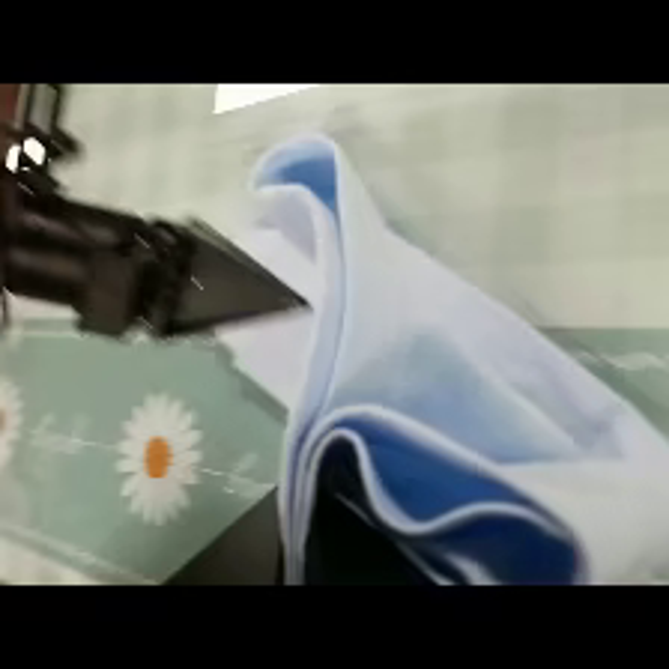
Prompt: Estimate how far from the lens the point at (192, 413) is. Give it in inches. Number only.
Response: 24.0

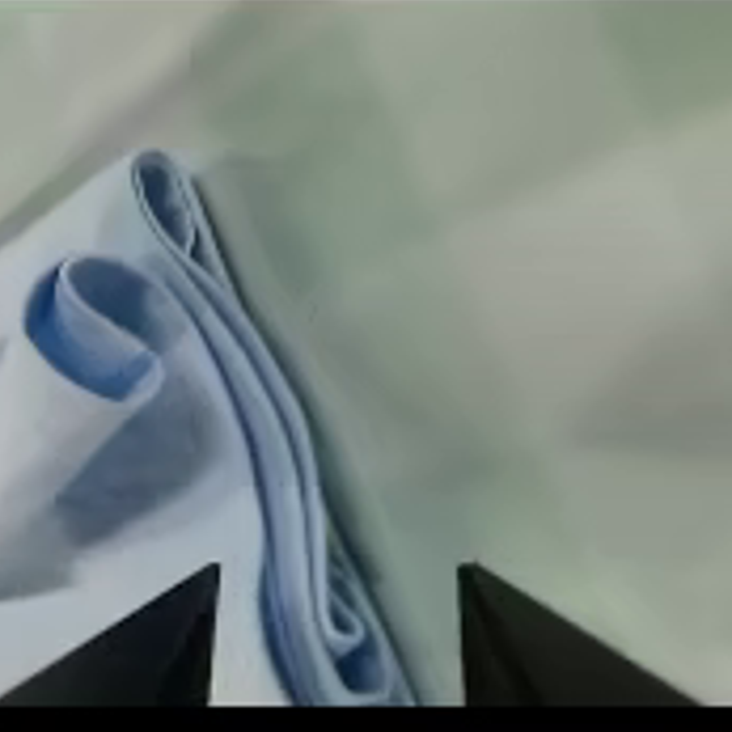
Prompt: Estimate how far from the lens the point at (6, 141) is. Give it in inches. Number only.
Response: 9.7

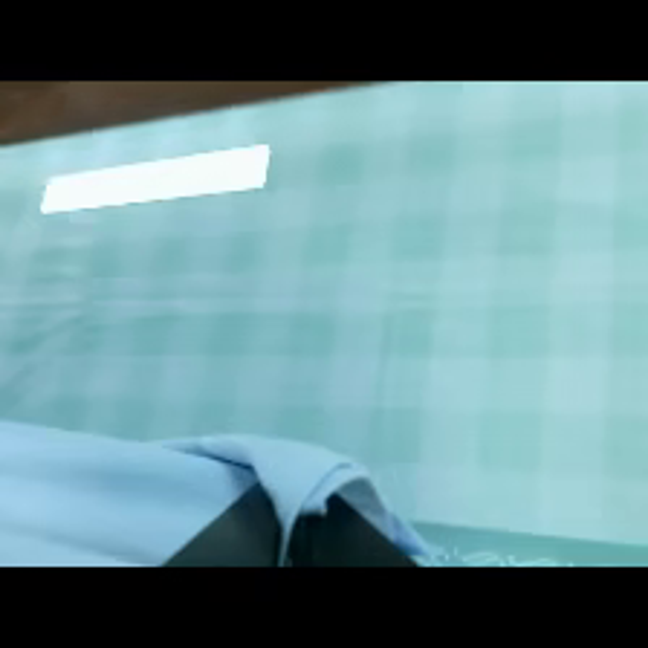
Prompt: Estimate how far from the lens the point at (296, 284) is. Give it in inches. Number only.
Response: 22.1

